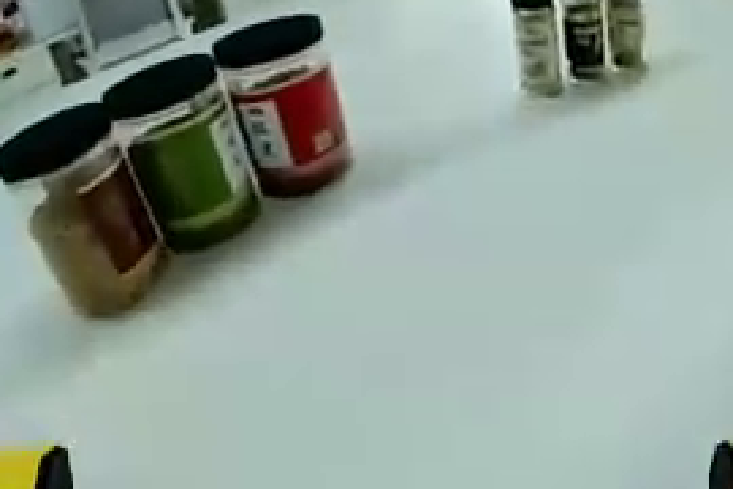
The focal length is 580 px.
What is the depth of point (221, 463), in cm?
23.3
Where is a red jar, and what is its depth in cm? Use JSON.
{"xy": [275, 66], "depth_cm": 38.7}
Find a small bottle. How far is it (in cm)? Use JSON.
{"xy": [536, 12], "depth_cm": 47.3}
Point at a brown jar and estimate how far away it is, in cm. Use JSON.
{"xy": [93, 229], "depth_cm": 31.9}
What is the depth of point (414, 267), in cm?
33.7
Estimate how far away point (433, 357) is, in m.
0.271
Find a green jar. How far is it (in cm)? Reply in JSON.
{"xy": [172, 115], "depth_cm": 34.8}
